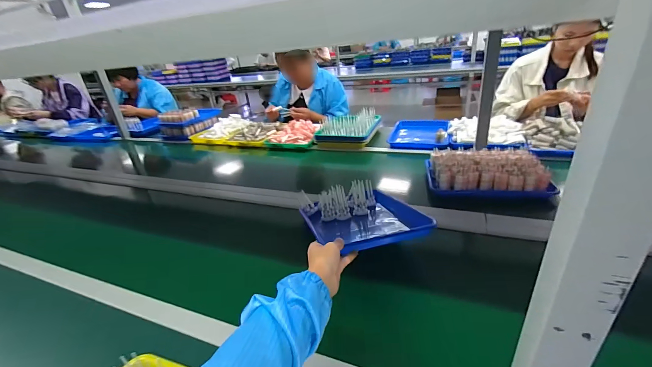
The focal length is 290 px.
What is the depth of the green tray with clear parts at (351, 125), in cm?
134.1
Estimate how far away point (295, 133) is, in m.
1.383
